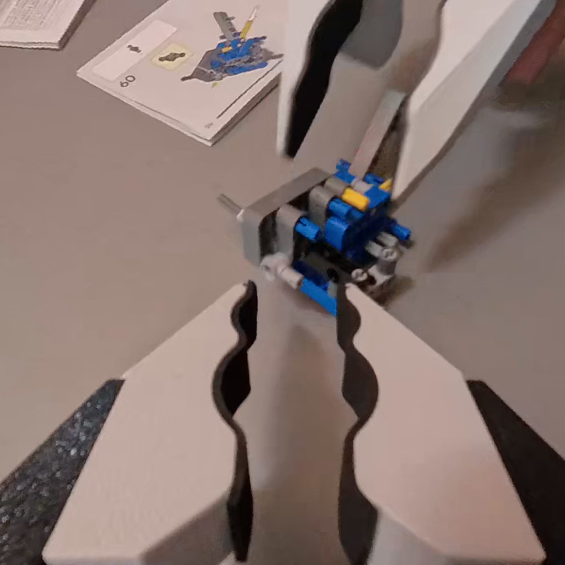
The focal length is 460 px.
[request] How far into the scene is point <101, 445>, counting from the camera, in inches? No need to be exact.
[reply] 3 in.
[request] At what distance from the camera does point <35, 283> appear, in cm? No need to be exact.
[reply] 21 cm.
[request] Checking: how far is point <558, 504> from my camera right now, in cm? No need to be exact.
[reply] 7 cm.
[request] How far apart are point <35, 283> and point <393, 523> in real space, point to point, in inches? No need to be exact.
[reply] 8 in.
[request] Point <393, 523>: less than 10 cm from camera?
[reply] Yes.
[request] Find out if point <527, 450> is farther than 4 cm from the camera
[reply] Yes.
